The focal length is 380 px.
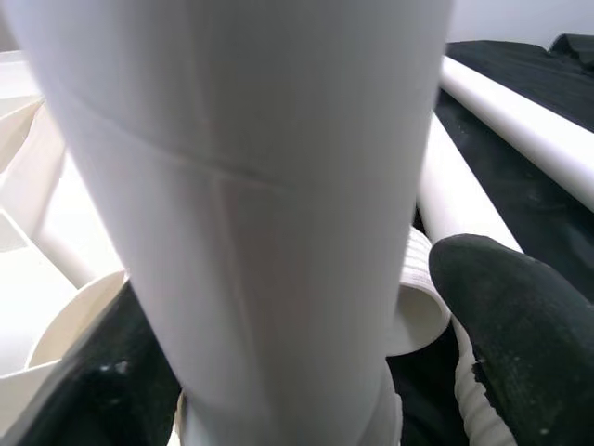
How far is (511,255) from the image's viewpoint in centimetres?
7.2

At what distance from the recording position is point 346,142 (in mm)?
41

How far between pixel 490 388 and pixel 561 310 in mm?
29

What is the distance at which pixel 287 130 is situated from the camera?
0.038 m

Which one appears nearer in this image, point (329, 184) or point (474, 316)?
point (329, 184)

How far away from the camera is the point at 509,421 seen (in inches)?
2.69

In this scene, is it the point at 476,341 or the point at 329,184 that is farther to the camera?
the point at 476,341

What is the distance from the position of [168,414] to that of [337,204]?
0.157 ft

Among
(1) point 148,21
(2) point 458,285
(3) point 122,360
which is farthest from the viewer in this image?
(2) point 458,285

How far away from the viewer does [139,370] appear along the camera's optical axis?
5.8cm

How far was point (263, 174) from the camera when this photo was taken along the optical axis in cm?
4.1

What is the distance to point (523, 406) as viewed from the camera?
6.4cm

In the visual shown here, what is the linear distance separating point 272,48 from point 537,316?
0.057 m

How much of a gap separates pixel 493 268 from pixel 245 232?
50 millimetres

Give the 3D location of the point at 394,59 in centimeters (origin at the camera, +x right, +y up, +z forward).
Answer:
(1.1, 1.8, 4.3)

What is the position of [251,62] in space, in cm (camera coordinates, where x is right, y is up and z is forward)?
(-0.4, 1.4, 3.4)

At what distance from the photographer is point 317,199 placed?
4.4cm

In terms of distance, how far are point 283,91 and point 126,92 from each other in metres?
0.015

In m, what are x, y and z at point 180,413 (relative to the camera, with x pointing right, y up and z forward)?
(-0.022, -0.037, 0.071)

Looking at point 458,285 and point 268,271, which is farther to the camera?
point 458,285

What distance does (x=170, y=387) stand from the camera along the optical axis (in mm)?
63

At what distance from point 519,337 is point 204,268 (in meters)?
0.053

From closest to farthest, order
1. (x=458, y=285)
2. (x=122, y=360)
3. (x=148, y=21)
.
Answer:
1. (x=148, y=21)
2. (x=122, y=360)
3. (x=458, y=285)
